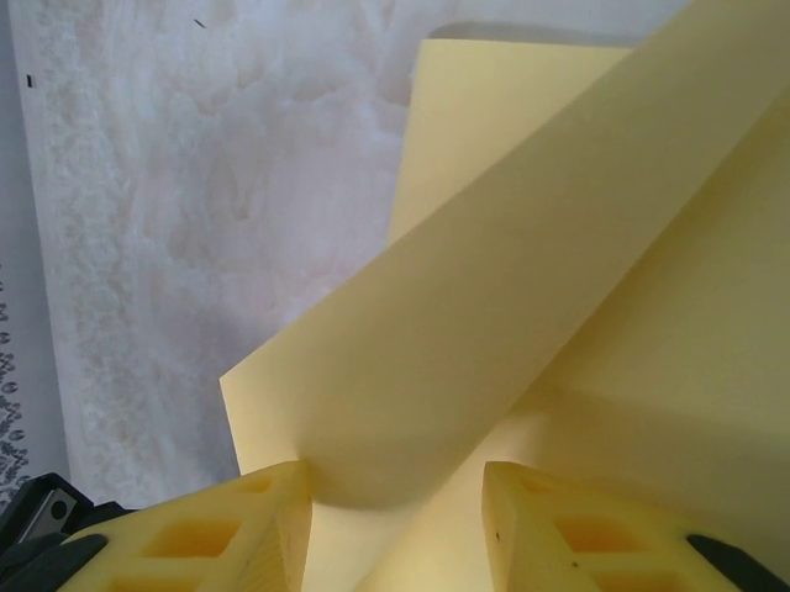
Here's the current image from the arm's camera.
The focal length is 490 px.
Tell me the distance from the camera to the paper seen at <494, 308>. In centimeters, please.

The distance from the camera to the paper seen at <494, 308> comes out to 9.0 centimeters.

camera image wise should i go up or down to be aiming at the paper seen at <494, 308>

The gripper, to aim squarely at the paper seen at <494, 308>, must move in the image up.

Determine if the paper seen at <494, 308> is positioned left of the end effector. (Y/N)

N

